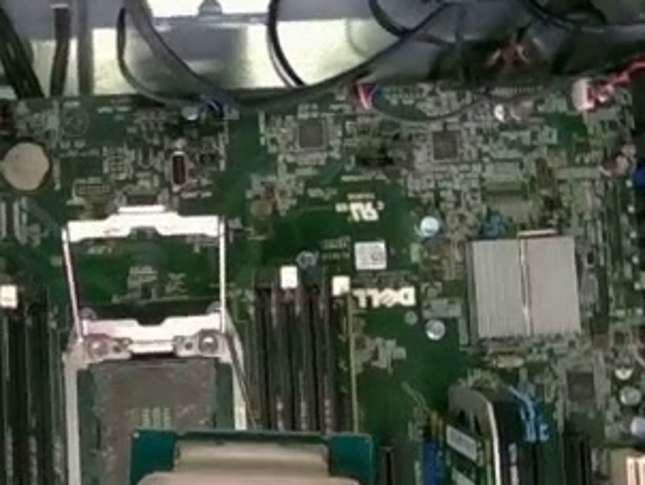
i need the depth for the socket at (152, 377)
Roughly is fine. 0.35 metres.
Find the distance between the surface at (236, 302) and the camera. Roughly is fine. 0.36 metres.
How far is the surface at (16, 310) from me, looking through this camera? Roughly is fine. 0.34 metres.
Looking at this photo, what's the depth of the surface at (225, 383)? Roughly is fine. 0.36 metres.
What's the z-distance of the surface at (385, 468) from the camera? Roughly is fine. 0.36 metres.
